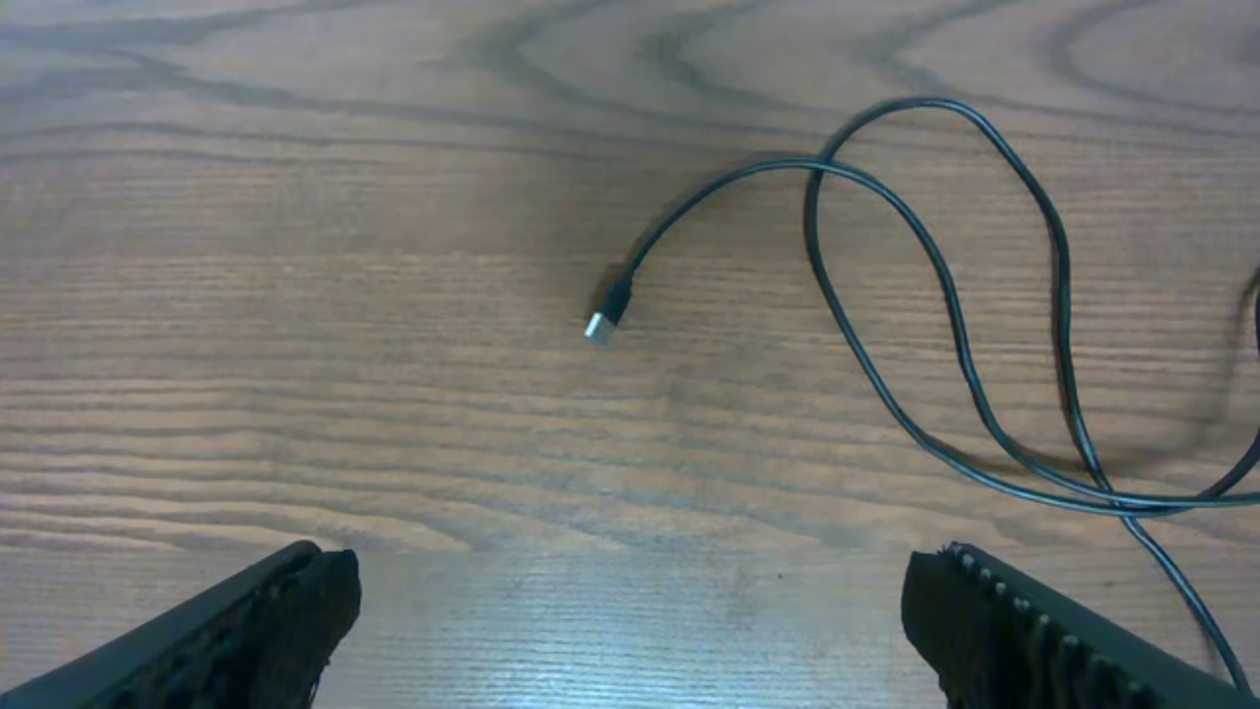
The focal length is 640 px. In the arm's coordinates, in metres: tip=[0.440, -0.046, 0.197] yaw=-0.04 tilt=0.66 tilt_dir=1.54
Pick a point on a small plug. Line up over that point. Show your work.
Small plug: at (605, 318)
Going straight down, the gripper lands at: (632, 518)
Offset right in the picture ≈ -0.015 m
Offset up in the picture ≈ 0.094 m
Picture right, in the arm's axes = (cos(yaw), sin(yaw)) = (cos(-0.04), sin(-0.04)) = (0.999, -0.040)
Picture up, in the arm's axes = (-sin(yaw), cos(yaw)) = (0.040, 0.999)
Move = offset right × picture right + offset up × picture up = -0.015 × (0.999, -0.040) + 0.094 × (0.040, 0.999) = (-0.011, 0.095) m
Goal = tip + move = (0.440, -0.046) + (-0.011, 0.095) = (0.429, 0.049) m
Length of the move = √((-0.011)² + 0.095²) = 0.096 m
Lined up before moving (within 0.02 m)? 0.096 ≥ 0.02, so no
